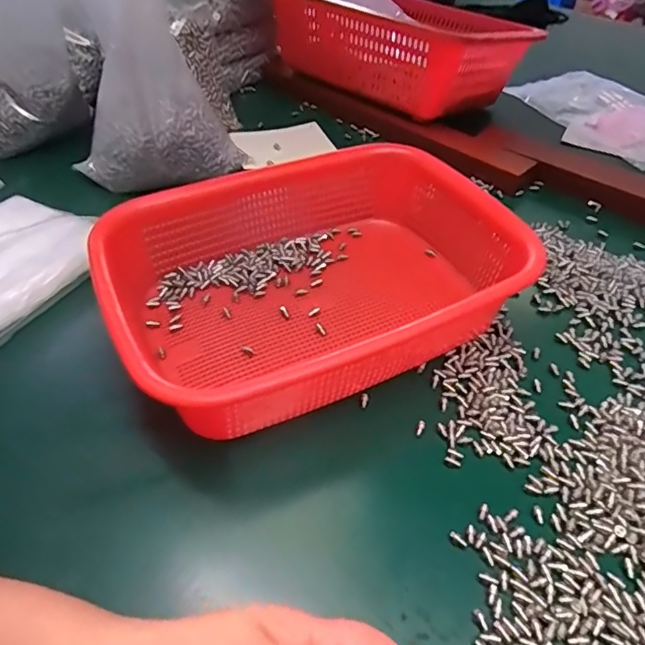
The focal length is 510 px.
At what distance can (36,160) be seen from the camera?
565 mm

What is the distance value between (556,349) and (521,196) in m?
0.206

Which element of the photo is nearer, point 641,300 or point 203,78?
point 641,300

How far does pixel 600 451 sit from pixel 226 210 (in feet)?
1.049

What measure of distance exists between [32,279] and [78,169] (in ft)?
0.550

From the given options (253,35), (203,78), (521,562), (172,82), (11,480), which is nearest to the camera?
(521,562)

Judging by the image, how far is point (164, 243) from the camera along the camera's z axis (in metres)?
0.398

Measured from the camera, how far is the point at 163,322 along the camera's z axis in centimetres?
38.1

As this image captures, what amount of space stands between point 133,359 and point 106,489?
0.720 feet

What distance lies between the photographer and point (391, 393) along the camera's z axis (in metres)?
0.344

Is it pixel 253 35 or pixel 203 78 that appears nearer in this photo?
pixel 203 78

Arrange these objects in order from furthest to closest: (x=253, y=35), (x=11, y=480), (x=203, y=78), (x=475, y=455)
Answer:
(x=253, y=35) → (x=203, y=78) → (x=11, y=480) → (x=475, y=455)

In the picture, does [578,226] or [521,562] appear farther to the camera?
[578,226]

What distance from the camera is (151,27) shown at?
1.330 ft

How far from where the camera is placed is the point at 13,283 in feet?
1.283

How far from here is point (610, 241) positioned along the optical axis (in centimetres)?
46.7

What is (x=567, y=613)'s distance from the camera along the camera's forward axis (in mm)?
251

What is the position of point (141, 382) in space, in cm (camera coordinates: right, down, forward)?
(-9.2, 3.1, 25.8)

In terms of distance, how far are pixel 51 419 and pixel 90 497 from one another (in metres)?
0.075

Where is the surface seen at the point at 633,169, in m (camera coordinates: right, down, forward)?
(0.342, -0.169, 0.556)

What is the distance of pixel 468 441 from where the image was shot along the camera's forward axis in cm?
32.0

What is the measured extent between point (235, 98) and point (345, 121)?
160mm

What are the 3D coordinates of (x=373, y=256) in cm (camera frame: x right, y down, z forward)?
(4.5, -5.8, 44.0)
